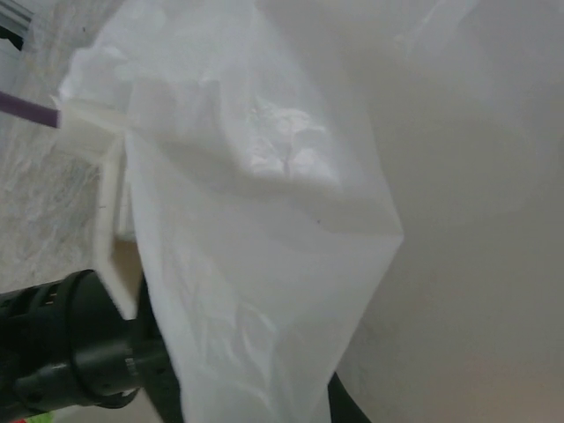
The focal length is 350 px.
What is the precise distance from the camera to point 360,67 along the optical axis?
242 millimetres

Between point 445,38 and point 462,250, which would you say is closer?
point 462,250

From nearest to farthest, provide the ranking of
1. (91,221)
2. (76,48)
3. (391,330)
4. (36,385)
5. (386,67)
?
(36,385) < (391,330) < (386,67) < (91,221) < (76,48)

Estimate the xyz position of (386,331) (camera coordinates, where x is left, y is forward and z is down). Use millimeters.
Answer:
(-58, 199, 69)

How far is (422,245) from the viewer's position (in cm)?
19.8

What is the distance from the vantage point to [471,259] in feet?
0.602

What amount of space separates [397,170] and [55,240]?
0.417 metres

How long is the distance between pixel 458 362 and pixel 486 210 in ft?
0.267

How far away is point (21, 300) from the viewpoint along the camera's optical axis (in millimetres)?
150

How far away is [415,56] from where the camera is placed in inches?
8.91

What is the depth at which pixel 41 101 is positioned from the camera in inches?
21.38

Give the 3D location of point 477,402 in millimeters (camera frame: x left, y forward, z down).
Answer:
(-95, 169, 94)

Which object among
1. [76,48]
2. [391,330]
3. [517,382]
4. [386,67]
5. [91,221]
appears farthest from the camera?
[76,48]

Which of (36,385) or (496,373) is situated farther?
(496,373)

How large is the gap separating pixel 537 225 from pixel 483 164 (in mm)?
42

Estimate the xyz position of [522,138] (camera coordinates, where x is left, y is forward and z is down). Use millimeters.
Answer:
(-127, 183, -39)

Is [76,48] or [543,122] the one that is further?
[76,48]

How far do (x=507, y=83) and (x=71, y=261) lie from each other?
442 mm

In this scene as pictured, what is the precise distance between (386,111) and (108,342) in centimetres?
20.4

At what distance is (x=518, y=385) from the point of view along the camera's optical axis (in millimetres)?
162

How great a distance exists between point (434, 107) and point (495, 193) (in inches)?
2.55

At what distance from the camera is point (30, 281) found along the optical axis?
1.427 ft

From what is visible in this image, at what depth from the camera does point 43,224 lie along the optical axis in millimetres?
450
